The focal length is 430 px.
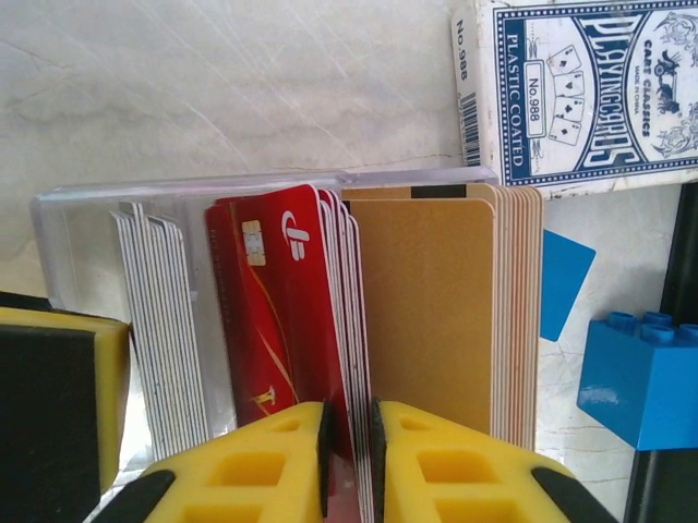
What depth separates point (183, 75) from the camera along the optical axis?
0.441 ft

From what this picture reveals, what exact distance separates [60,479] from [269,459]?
0.136 feet

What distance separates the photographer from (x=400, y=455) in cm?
6.7

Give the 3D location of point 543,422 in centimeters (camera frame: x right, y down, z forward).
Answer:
(8.4, 6.7, 17.9)

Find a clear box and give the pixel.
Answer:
[76, 218]

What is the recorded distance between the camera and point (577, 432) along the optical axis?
18.3cm

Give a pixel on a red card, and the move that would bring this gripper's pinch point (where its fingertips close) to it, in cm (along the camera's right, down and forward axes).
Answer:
[286,306], offset (-1.4, -2.5, 0.2)

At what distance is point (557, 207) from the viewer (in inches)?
6.40

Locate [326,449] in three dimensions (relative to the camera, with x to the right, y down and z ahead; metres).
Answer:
(-0.003, 0.037, 0.084)

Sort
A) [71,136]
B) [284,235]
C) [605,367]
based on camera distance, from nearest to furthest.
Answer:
1. [284,235]
2. [71,136]
3. [605,367]

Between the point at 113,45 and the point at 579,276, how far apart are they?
161 millimetres

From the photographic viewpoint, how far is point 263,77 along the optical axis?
13.8cm

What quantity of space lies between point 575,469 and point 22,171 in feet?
0.79

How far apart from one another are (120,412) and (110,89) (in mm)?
98

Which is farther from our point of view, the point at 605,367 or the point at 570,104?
the point at 605,367

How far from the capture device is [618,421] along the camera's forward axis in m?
0.16

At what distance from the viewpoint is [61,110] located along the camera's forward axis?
0.13m

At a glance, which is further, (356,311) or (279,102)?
(279,102)

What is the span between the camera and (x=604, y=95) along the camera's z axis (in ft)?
0.45
